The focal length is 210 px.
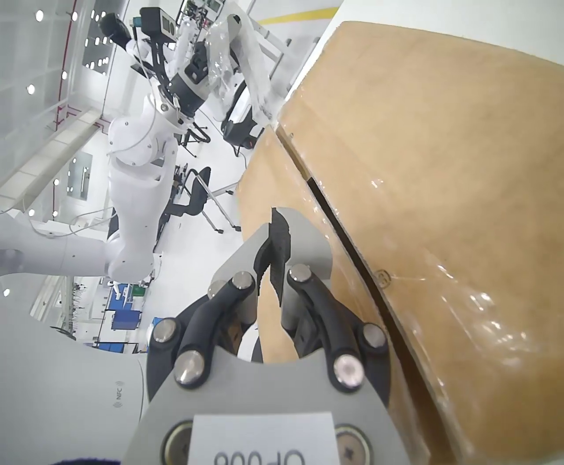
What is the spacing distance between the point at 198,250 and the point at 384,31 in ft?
10.02

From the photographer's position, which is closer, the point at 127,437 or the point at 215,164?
the point at 127,437

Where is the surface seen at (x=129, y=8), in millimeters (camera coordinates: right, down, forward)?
(-3532, -5397, 4719)

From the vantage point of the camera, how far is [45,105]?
4577 mm

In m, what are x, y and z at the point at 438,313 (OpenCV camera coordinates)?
(0.067, 0.036, 0.080)

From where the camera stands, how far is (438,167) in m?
0.09

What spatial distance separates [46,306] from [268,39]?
21.103ft

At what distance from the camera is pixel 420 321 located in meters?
0.09

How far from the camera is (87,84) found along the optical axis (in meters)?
5.23

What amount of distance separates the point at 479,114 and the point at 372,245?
0.249 ft

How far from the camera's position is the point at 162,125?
13.23 inches

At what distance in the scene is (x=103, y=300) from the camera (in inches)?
201.21

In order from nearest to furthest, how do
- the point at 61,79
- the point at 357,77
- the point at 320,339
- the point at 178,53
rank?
the point at 320,339 < the point at 357,77 < the point at 178,53 < the point at 61,79

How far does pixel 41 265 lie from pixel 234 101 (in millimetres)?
2157

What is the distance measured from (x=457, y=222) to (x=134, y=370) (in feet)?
1.61

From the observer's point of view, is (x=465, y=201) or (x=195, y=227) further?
(x=195, y=227)

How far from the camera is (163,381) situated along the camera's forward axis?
0.189 feet

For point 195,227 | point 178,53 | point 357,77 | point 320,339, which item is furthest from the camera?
point 195,227

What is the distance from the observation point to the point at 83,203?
5.38m

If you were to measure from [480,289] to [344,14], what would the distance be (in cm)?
68.3

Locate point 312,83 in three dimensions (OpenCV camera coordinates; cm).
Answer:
(4.0, -14.3, 20.7)

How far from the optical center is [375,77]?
13.9cm

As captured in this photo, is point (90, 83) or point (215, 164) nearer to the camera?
point (215, 164)
